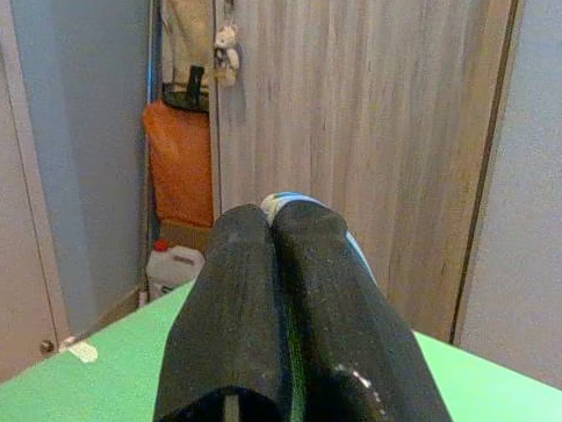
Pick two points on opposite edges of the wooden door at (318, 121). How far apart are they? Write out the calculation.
True size ≈ 47.2 cm
Endpoints: (222, 121), (487, 121)
Apparent size = 487 - 222 = 265 px
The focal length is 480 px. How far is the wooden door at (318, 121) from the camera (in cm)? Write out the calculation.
Distance from the camera = focal length × true size / apparent size = 480 × 47.2 / 265 = 85.5 cm
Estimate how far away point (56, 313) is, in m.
1.044
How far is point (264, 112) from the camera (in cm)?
90.5
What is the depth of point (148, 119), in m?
1.106
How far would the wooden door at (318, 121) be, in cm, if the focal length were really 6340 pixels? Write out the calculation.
Distance from the camera = focal length × true size / apparent size = 6340 × 47.2 / 265 = 1129.2 cm
